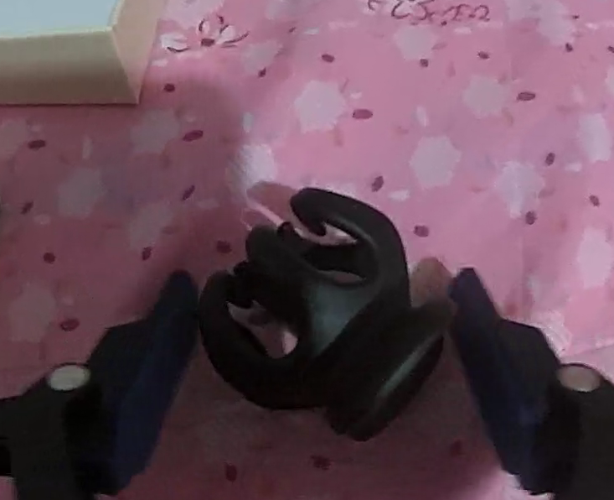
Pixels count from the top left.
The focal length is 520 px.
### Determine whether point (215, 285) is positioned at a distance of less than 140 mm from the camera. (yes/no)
yes

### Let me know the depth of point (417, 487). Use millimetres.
Approximately 111 mm.

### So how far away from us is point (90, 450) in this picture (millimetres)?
Somewhere near 71 mm.

